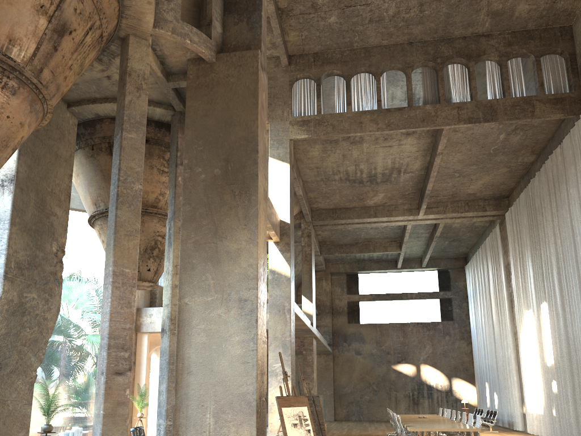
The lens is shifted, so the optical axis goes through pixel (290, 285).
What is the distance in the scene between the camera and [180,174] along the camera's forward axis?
27.3ft

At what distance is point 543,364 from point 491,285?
714 cm

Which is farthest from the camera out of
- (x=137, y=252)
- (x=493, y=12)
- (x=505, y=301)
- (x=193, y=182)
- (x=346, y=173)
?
(x=505, y=301)

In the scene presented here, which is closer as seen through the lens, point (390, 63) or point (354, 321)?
point (390, 63)

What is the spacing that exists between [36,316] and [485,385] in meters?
22.6

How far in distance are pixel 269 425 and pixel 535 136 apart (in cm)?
1195

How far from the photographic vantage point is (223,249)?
670 cm

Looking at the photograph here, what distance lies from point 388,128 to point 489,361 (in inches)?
570

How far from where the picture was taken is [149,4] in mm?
6235

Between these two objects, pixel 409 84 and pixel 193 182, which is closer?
pixel 193 182

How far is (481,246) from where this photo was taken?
81.0ft

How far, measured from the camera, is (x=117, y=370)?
19.3 feet

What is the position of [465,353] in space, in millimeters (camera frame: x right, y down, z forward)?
(10010, 3883, 28515)

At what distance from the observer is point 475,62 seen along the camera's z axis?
46.2 feet

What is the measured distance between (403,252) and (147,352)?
1613 cm

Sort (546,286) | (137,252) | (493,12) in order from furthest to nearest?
(546,286) → (493,12) → (137,252)

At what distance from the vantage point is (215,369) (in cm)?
637

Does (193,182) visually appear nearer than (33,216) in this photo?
Yes

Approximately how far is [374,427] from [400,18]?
663 inches

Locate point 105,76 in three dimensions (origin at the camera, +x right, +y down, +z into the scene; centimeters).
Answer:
(-290, -327, 782)

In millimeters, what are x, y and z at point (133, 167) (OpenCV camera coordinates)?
(-2032, -1525, 6435)

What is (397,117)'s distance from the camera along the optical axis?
14101 mm

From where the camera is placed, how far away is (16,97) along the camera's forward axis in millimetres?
5301
